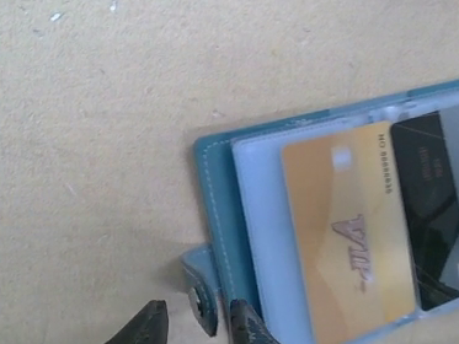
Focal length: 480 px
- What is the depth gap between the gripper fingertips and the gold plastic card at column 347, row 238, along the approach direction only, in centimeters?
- 4.6 cm
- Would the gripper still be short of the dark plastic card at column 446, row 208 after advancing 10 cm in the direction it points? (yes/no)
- no
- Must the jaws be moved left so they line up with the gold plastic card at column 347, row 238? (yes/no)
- no
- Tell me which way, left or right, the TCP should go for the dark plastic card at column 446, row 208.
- right
